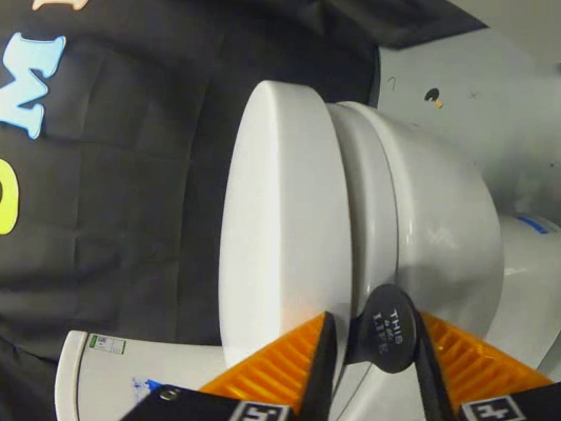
1. Estimate the camera's range to the black cloth wall at pixel column 134, row 181. Measure in mm. Reply in plain English.
I'd estimate 1082 millimetres.
2. Checking: how far is pixel column 113, row 298 from the black cloth wall at pixel column 134, row 181 in mm? Reply in plain English.
Looks like 507 millimetres.
3. Quick one: depth of pixel column 324, row 52 in mm? Reply in plain English.
I'd say 1179 millimetres.
4. What depth does the camera see pixel column 128, row 197 at in mm? Reply in plain English.
1086 millimetres, roughly.
5. camera to pixel column 178, row 291 distance pls
Measure in mm. Reply in plain English.
It's 1202 millimetres away.
